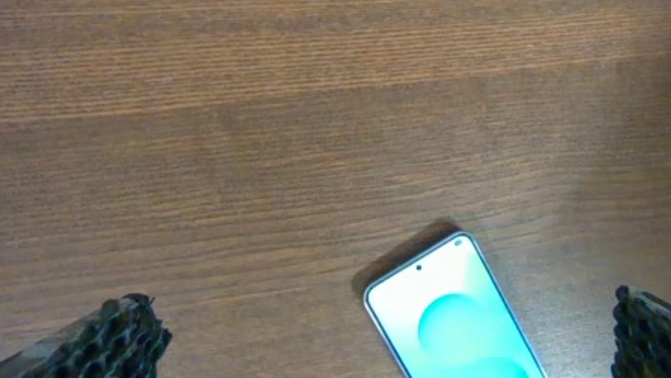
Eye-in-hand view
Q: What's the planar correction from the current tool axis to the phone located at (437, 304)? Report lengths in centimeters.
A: You'd move 2.5 cm right and 12.6 cm down.
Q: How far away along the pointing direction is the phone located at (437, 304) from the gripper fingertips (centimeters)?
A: Close to 13.4 cm.
